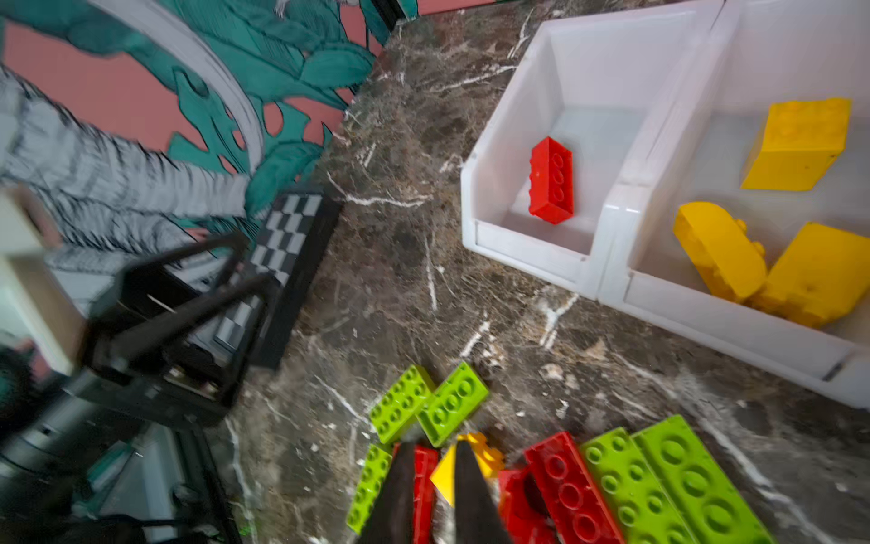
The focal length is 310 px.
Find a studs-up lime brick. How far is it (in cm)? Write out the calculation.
Location: (717, 514)
Edge pixels: (677, 508), (724, 473)
Apparent size = √((724 − 677)² + (508 − 473)²) = 59 px
True size ≈ 3.1 cm
Depth = focal length × true size / apparent size = 310 × 3.1 / 59 = 16.3 cm
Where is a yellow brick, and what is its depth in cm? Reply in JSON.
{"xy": [726, 257], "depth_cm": 17.8}
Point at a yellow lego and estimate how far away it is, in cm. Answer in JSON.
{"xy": [793, 123], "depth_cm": 17.6}
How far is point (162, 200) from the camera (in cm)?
45.1
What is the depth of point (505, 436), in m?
0.241
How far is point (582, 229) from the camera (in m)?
0.260
